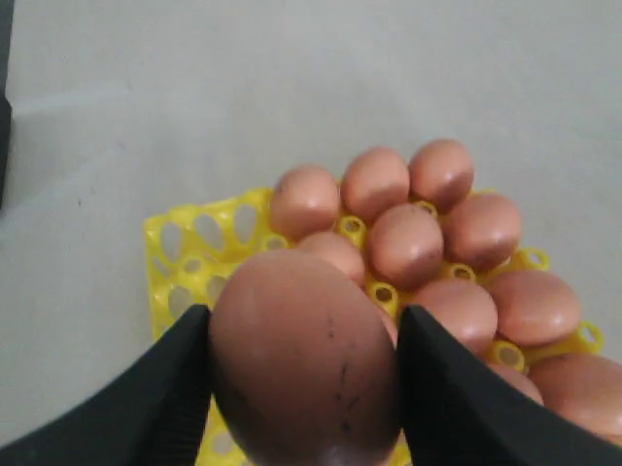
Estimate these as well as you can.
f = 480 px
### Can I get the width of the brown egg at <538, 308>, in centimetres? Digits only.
4.3

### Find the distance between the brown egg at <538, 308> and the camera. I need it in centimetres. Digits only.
24.1

